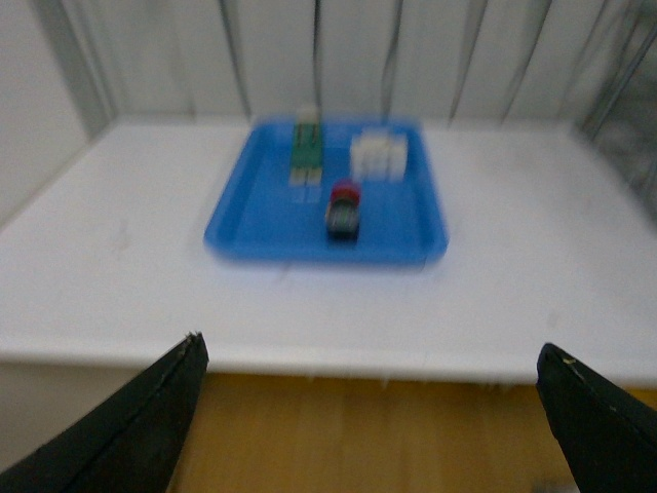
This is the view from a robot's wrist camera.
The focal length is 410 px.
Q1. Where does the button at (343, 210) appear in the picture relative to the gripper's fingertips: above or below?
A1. Above.

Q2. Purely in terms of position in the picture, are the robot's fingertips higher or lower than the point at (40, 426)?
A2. Higher.

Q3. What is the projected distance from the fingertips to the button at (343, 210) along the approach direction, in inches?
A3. Roughly 14.0 in.

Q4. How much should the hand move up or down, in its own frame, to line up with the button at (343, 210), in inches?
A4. Down 4.9 in.

